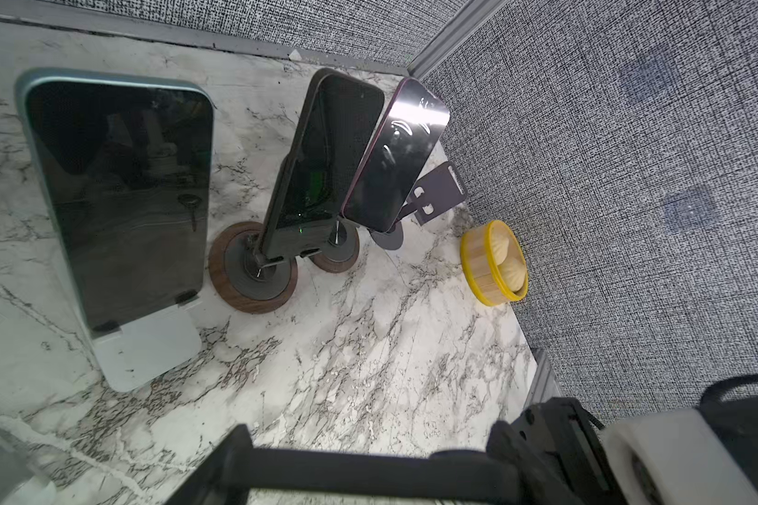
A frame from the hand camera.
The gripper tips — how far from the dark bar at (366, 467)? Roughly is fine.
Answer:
29 millimetres
